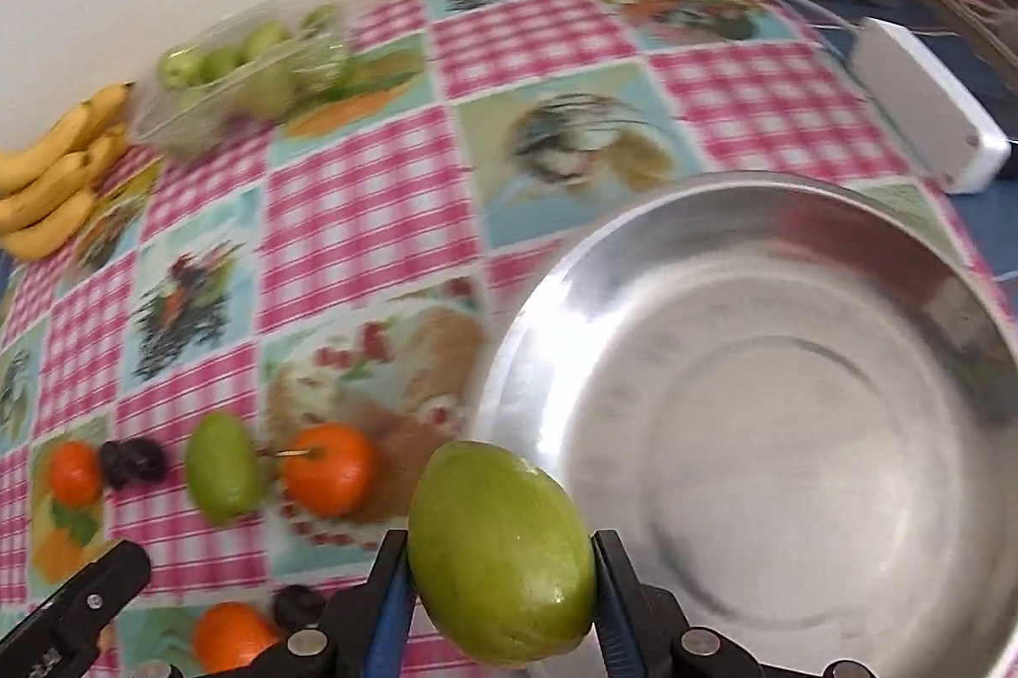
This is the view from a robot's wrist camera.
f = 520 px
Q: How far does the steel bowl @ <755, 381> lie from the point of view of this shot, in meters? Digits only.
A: 0.186
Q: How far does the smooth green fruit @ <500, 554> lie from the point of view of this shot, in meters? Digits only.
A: 0.098
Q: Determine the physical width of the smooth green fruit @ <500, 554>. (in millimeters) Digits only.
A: 38
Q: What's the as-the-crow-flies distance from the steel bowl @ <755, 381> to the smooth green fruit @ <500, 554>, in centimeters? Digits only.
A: 13.9
